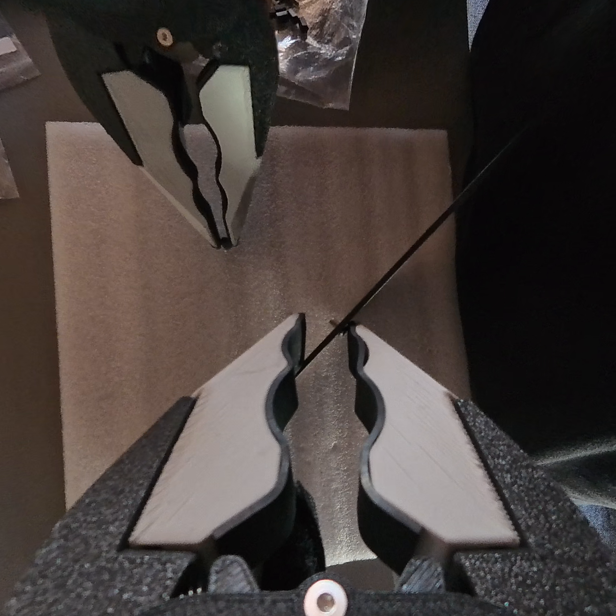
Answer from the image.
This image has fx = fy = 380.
The white foam mat at column 134, row 298 and the spot at pixel column 12, row 485 sit about 140 mm from each other.
The thin black metal plate at column 407, row 259 and the spot at pixel column 257, row 363 sit about 206 mm from each other.
The spot at pixel column 267, row 502 and the spot at pixel column 209, row 309 sit about 213 mm from each other.
The spot at pixel column 470, row 208 and the spot at pixel column 544, row 122 sit about 74 mm from each other.
